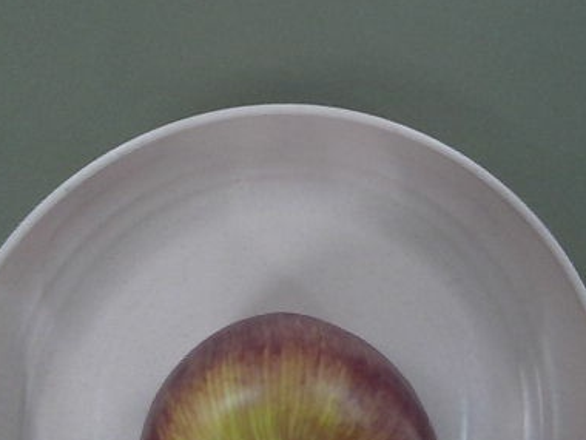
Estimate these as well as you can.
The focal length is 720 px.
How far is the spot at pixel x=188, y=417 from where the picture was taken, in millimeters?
172 mm
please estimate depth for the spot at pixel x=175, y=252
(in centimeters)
22.8 cm
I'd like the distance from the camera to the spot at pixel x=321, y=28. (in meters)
0.235 m
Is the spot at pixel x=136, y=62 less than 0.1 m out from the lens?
no
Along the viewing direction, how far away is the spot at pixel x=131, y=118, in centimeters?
23.3 cm
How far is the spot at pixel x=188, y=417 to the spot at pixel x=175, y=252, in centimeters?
6.8 cm
